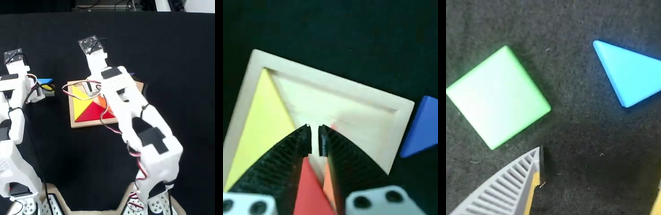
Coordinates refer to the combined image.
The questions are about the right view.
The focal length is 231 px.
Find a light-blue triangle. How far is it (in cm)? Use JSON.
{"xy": [636, 74], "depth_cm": 10.6}
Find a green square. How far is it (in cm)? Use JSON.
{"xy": [499, 97], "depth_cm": 10.6}
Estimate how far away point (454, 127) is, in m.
0.12
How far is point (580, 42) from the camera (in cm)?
11.1
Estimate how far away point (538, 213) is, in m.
0.13
